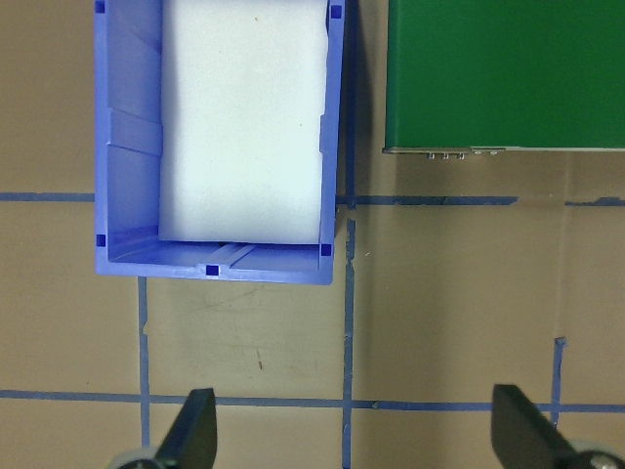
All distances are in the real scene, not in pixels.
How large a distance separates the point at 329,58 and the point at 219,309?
0.999ft

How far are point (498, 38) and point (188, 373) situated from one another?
484mm

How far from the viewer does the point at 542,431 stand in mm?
114

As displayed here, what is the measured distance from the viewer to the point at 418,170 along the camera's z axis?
0.497m

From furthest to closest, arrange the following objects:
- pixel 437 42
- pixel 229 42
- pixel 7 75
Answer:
1. pixel 7 75
2. pixel 229 42
3. pixel 437 42

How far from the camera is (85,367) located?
54.1 centimetres

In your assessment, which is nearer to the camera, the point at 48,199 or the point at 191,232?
the point at 191,232

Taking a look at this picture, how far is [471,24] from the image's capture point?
41.5 cm

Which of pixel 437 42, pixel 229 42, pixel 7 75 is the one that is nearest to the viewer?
pixel 437 42

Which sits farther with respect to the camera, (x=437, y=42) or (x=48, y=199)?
(x=48, y=199)

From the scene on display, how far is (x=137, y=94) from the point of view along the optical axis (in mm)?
423

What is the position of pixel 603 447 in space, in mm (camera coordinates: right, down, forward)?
(330, 244, 517)

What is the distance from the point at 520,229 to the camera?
19.62 inches

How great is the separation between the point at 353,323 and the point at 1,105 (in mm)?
474

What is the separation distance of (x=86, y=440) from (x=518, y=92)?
0.618 metres

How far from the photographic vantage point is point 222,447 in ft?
1.777

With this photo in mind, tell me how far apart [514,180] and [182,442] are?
46.9 centimetres

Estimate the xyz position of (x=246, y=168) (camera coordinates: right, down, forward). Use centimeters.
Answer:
(-7.3, -7.0, 47.4)

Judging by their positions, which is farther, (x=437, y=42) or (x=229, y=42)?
(x=229, y=42)

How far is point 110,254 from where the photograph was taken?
0.389 meters

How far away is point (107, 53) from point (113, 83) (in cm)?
2.4

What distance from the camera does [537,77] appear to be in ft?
1.364

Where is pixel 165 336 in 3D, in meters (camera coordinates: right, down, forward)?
(-0.178, 0.120, 0.532)
